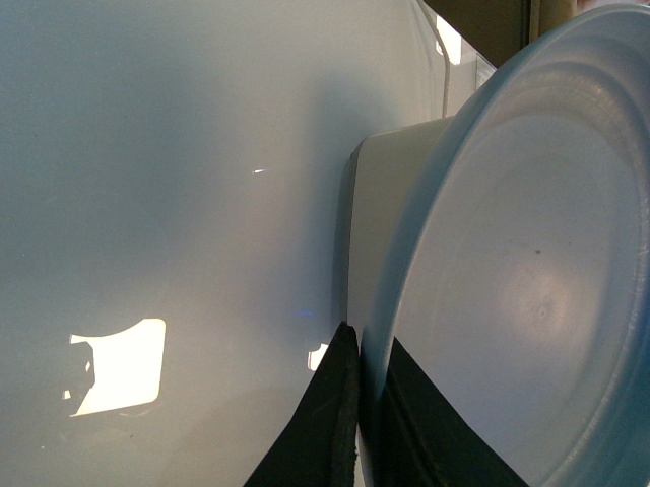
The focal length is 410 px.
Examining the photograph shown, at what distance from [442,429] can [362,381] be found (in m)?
0.020

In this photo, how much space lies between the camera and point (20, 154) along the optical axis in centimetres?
25.2

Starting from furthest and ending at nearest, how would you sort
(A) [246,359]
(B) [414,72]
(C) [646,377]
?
(B) [414,72] → (A) [246,359] → (C) [646,377]

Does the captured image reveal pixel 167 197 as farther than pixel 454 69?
No

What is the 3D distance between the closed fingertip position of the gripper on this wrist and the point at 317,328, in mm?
327

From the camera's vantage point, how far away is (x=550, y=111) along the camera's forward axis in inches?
5.23

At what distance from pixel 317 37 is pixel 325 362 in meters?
0.421

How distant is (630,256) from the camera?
0.177 m

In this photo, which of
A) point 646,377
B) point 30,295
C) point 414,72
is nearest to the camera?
point 646,377

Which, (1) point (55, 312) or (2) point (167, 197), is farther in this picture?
(2) point (167, 197)

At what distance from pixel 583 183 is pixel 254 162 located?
11.04 inches

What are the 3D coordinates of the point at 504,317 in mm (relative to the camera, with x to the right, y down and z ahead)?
(63, 24, 141)

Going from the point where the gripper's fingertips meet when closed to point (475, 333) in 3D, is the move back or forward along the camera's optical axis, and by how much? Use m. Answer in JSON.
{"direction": "forward", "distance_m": 0.032}

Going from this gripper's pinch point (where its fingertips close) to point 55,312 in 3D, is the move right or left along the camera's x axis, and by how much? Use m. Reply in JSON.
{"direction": "left", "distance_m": 0.186}

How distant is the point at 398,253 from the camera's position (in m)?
0.084

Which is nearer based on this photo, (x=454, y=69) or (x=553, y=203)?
(x=553, y=203)

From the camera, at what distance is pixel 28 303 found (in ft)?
0.835

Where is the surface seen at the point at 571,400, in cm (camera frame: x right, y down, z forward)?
(10.9, 6.7, 17.7)

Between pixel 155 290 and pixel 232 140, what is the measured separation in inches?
5.70

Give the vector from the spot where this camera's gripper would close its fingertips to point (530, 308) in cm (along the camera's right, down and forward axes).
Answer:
(6.7, 0.1, 4.8)

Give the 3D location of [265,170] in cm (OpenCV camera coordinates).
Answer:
(-5.5, -7.4, 38.1)

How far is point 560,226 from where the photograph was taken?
0.150 m

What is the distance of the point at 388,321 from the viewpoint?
84 millimetres

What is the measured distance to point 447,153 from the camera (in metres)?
0.084

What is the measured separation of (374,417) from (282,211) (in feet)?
1.063

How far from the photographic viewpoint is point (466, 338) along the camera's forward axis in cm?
13.2

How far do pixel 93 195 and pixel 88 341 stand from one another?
102 millimetres
